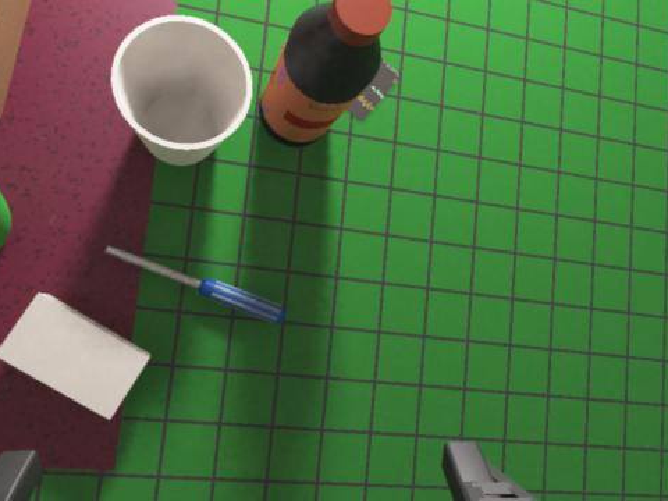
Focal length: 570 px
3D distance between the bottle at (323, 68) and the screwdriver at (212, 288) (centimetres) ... 16.9
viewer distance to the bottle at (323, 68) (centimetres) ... 31.9
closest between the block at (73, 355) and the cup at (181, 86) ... block
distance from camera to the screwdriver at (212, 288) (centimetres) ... 39.7
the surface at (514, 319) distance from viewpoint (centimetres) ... 47.9
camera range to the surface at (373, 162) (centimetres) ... 45.7
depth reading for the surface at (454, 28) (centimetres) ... 49.0
